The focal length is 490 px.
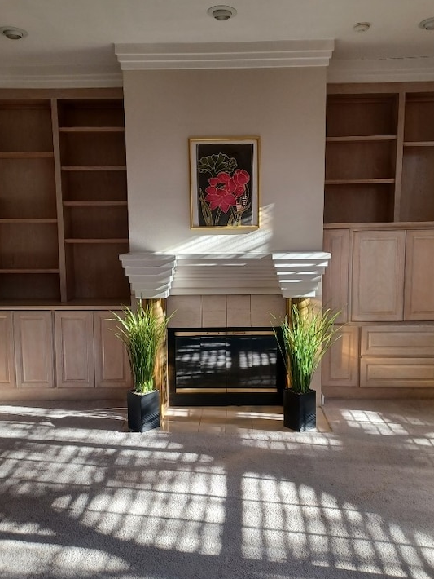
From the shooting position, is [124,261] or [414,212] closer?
[124,261]

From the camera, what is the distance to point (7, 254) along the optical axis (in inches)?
180

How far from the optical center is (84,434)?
352 cm

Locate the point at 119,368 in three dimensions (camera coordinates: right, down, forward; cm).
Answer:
(-82, 66, 415)

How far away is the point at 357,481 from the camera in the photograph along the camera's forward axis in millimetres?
2785

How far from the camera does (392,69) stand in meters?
3.92

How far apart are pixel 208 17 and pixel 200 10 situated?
0.38ft

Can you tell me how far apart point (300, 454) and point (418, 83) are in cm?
305

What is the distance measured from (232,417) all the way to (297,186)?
183cm

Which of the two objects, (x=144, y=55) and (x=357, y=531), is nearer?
(x=357, y=531)

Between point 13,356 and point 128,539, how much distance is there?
237 centimetres

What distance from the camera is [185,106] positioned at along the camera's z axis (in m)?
3.66

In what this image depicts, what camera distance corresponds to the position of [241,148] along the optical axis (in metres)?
3.66

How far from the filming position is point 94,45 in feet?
11.7

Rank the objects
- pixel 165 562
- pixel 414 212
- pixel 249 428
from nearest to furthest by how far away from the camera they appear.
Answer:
pixel 165 562
pixel 249 428
pixel 414 212

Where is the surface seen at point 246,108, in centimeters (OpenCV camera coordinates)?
(22, -134, 365)

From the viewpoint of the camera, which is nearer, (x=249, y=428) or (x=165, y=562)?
(x=165, y=562)

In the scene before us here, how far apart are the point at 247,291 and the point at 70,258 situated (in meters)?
1.68

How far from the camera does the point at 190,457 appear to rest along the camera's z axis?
3.13m

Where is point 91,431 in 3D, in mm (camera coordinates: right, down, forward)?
(-904, 1027, 3565)

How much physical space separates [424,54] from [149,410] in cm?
340

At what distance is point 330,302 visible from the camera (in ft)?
13.3

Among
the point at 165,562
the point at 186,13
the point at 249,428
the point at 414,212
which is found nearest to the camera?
the point at 165,562
